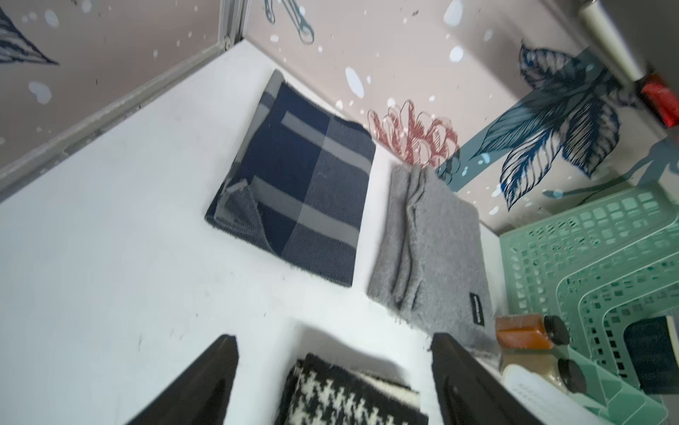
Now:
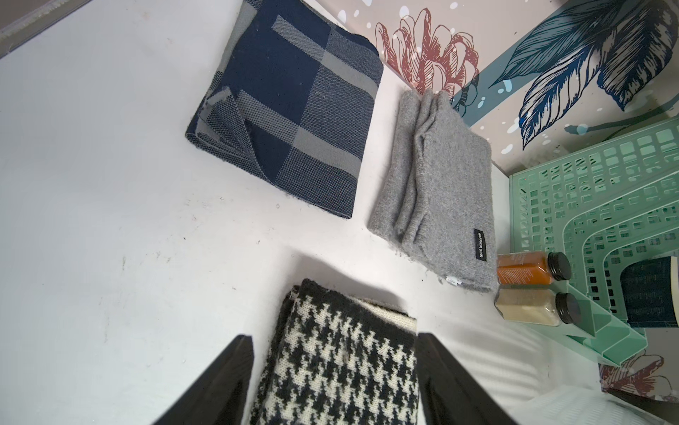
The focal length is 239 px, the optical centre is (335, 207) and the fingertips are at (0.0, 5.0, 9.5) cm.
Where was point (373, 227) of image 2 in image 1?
[372, 295]
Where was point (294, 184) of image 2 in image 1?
[299, 256]
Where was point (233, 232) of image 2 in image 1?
[242, 306]
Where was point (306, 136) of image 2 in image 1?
[310, 211]
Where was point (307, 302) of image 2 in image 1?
[311, 379]
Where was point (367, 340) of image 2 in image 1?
[371, 419]
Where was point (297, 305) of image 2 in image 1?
[301, 382]
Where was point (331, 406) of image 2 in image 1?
out of view
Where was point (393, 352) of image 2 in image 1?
out of view
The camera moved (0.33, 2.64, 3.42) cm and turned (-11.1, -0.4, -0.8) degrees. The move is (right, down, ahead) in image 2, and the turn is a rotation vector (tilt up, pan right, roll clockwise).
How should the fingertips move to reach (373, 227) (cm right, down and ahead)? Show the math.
In image 1: (372, 295)
Lens distortion: small, but non-square pixels can throw off triangulation
Estimated depth ~ 33.9 cm
Right of the camera ~ 5.3 cm
Down from the camera ~ 2.7 cm
Offset = (right, down, depth) - fingertips = (5.3, 2.7, 33.9) - (0.0, 5.0, 9.5) = (5.3, -2.3, 24.4) cm
Between the fingers? no
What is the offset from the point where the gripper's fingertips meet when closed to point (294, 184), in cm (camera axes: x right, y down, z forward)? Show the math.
In image 1: (299, 256)
Lens distortion: small, but non-square pixels can throw off triangulation
Estimated depth ~ 30.4 cm
Right of the camera ~ -5.3 cm
Down from the camera ~ -2.8 cm
Offset = (right, down, depth) - fingertips = (-5.3, -2.8, 30.4) - (0.0, 5.0, 9.5) = (-5.3, -7.8, 20.9) cm
Between the fingers? no
